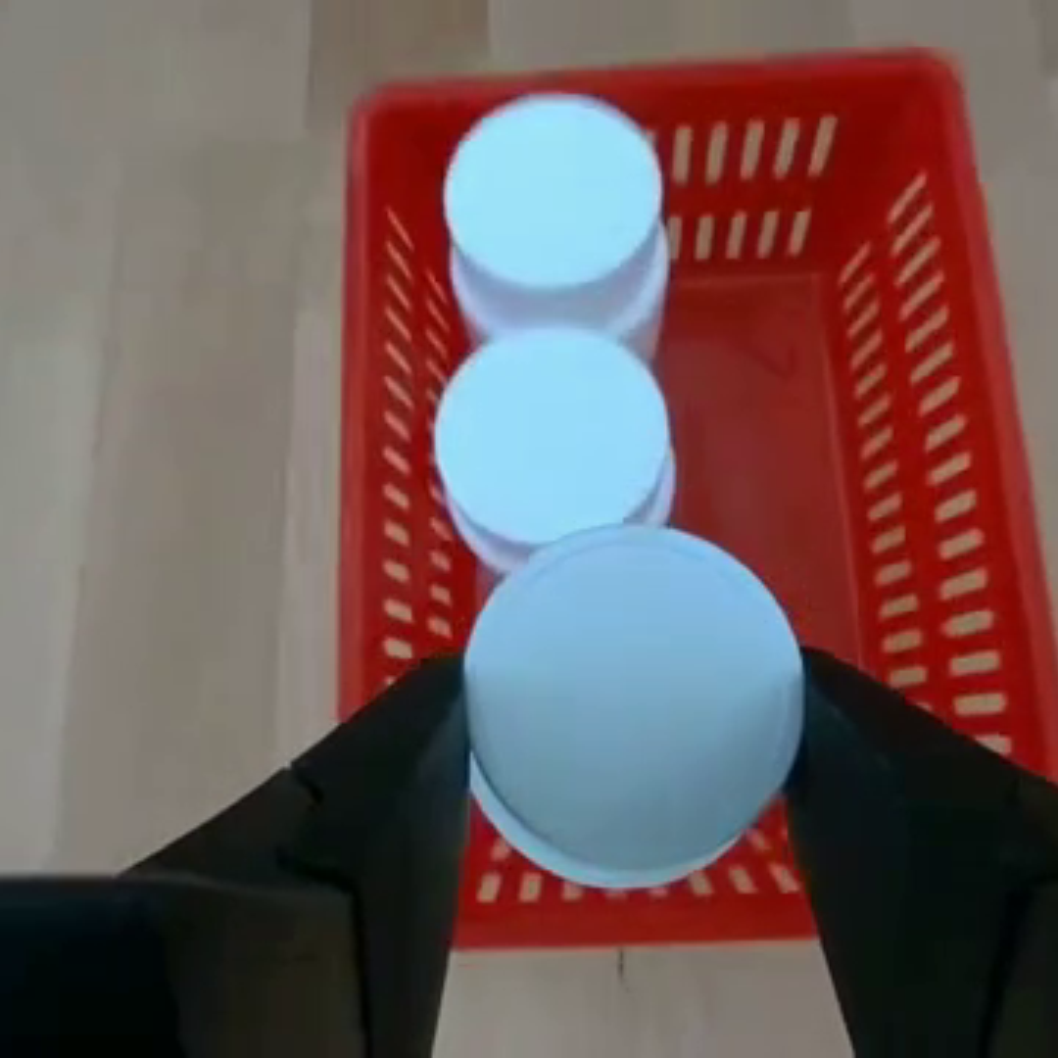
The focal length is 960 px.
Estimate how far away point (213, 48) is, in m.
0.254
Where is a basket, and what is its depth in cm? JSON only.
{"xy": [833, 368], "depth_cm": 22.4}
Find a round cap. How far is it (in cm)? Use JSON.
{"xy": [630, 659], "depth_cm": 10.8}
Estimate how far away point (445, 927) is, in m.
0.074
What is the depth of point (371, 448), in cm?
16.9
